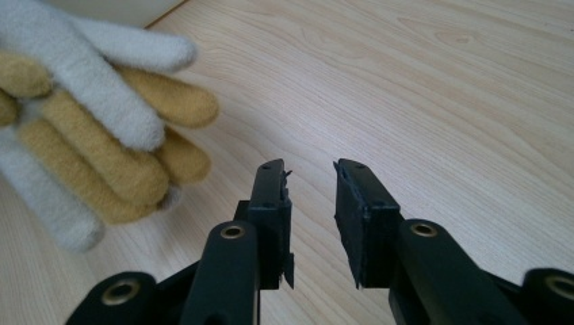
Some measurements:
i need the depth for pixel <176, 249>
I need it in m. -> 0.202 m.
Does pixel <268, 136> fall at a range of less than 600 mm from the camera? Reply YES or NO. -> YES.
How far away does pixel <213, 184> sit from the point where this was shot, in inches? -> 8.8 in.
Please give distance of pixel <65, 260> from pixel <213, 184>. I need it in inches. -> 4.8 in.
